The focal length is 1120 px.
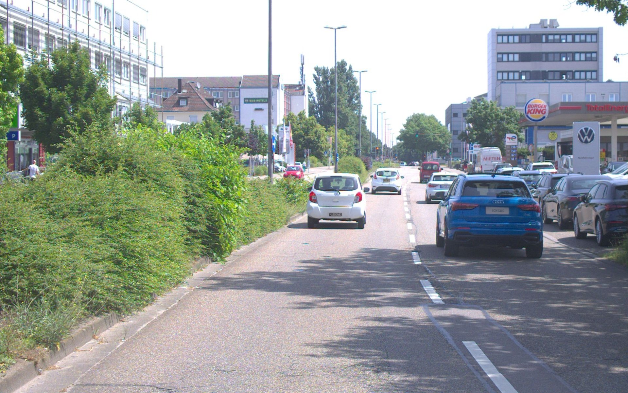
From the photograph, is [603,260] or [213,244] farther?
[603,260]

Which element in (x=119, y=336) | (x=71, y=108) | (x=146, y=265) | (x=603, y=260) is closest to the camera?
(x=119, y=336)

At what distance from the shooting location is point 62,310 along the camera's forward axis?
31.3 ft

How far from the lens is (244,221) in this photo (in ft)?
63.8

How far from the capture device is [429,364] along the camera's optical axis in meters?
9.52

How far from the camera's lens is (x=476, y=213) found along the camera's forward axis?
20.2 meters

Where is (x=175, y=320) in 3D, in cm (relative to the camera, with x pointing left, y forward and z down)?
(147, 1207, 136)

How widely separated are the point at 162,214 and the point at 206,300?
174cm

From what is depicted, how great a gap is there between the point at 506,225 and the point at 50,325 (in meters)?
12.1

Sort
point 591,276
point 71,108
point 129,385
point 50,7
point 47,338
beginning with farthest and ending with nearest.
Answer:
point 50,7
point 71,108
point 591,276
point 47,338
point 129,385

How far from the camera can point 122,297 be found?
37.3 ft

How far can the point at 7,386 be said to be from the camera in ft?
25.0

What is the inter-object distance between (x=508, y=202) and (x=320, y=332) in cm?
949

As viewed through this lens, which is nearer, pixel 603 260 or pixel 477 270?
pixel 477 270

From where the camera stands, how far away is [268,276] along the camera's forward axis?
56.8ft

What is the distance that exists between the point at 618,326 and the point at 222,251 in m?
8.89

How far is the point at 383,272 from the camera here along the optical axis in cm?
1850

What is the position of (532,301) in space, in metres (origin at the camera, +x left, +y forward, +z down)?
(-2.86, 14.55, 1.40)

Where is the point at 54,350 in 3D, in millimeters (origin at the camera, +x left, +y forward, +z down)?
(2060, 8957, 1251)

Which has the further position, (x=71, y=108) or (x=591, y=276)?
(x=71, y=108)

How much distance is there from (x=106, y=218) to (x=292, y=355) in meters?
3.04

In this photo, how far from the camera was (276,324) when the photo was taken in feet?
38.8

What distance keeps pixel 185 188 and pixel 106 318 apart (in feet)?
13.7
